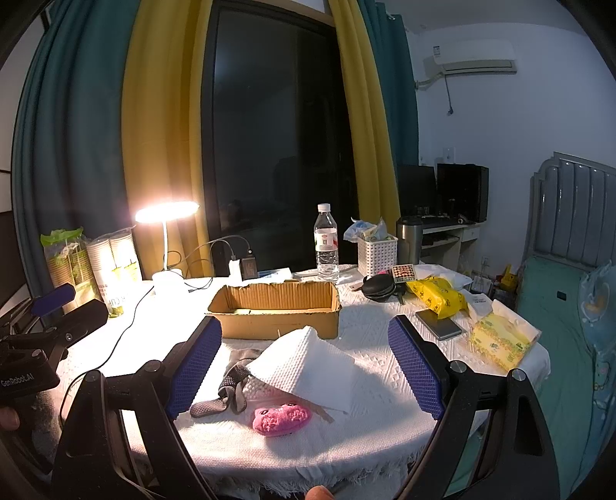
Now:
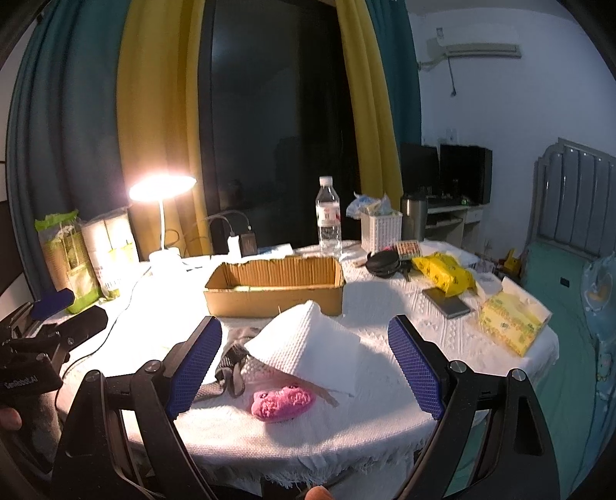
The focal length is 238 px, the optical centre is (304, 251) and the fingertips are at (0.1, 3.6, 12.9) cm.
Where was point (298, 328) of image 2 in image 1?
[296, 351]
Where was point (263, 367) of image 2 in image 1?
[264, 386]
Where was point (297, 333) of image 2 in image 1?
[295, 355]
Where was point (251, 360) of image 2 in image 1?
[252, 380]
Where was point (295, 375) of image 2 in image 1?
[293, 394]
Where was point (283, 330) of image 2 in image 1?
[283, 352]
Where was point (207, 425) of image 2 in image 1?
[211, 438]
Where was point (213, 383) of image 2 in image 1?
[216, 400]
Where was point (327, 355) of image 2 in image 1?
[324, 376]
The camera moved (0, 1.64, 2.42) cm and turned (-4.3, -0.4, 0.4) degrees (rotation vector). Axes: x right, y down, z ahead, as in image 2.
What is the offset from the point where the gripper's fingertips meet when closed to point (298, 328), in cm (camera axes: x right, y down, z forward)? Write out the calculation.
Same point in image 1: (296, 351)
Lens distortion: small
Without the rotation = (296, 351) rotated by (4.3, 0.4, -0.4) degrees = (298, 331)
Parallax in y = 331 - 328 = 3 px, too small to triangulate
Estimated depth ≈ 28.8 cm
Right of the camera ≈ -0.8 cm
Down from the camera ≈ 9.7 cm
Offset = (right, down, depth) - fingertips = (-0.8, 9.7, 28.8) - (0.1, 3.6, 12.9) = (-0.9, 6.1, 15.9) cm
Between the fingers? no
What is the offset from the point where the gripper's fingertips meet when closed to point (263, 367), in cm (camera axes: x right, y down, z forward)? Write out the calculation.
Same point in image 1: (264, 386)
Lens distortion: too large to triangulate
Estimated depth ≈ 28.2 cm
Right of the camera ≈ -5.4 cm
Down from the camera ≈ 15.2 cm
Offset = (right, down, depth) - fingertips = (-5.4, 15.2, 28.2) - (0.1, 3.6, 12.9) = (-5.5, 11.6, 15.3) cm
Between the fingers? no
